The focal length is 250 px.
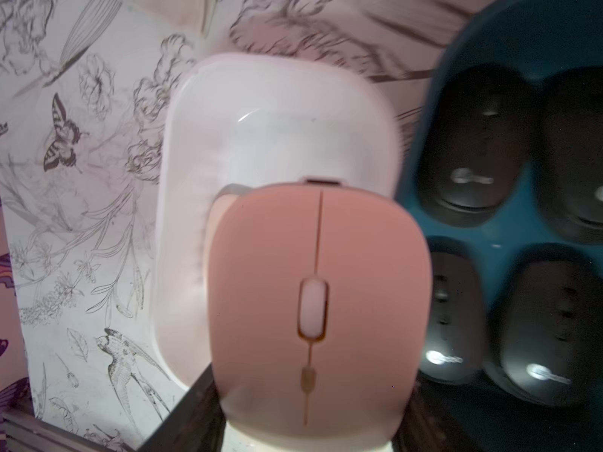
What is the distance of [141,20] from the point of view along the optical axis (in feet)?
0.841

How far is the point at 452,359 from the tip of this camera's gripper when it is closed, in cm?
13.7

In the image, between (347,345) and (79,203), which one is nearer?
(347,345)

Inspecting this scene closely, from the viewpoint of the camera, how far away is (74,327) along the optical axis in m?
0.355

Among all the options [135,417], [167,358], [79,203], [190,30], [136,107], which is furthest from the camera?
[135,417]

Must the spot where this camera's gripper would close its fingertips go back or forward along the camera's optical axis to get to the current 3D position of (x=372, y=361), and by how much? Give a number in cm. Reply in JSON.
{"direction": "back", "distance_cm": 2.9}

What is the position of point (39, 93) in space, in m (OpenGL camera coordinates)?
(-0.320, 0.151, -0.315)

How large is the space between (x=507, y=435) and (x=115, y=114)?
43.4 centimetres

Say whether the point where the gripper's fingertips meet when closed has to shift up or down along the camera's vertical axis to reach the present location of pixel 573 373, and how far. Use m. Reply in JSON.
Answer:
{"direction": "down", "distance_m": 0.038}

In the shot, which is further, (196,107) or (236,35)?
(236,35)

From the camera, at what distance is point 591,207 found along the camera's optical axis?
0.475 feet

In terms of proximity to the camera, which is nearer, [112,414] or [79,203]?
[79,203]

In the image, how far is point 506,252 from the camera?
0.183 m

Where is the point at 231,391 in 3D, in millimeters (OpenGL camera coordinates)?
(-19, -43, -71)

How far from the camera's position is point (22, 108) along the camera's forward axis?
328mm

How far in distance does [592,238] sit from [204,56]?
32.8 cm

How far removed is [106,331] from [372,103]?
0.400 metres

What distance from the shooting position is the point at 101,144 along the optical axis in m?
0.296

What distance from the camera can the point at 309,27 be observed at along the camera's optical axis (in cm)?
20.8

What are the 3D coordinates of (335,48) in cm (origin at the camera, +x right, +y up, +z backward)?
(2.8, 13.5, -20.4)

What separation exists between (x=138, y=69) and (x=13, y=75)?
8.06 inches

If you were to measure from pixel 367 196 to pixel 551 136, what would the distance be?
6.52 inches

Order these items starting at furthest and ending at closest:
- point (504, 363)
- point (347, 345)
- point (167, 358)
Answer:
point (167, 358)
point (504, 363)
point (347, 345)

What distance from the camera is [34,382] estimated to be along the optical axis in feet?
1.322

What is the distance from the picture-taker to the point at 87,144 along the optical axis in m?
0.303

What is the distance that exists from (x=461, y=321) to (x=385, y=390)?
0.141 meters

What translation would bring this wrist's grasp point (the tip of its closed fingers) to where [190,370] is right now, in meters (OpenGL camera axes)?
(-0.098, -0.067, -0.128)
